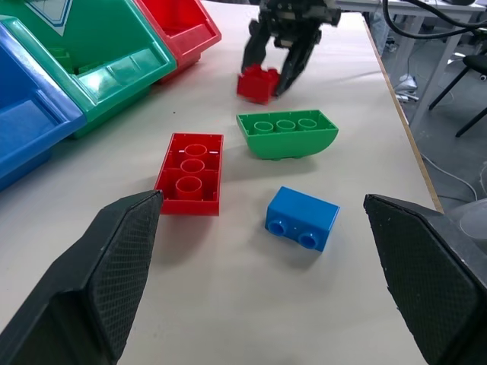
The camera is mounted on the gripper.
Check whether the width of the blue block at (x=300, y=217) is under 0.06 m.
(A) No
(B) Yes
(B) Yes
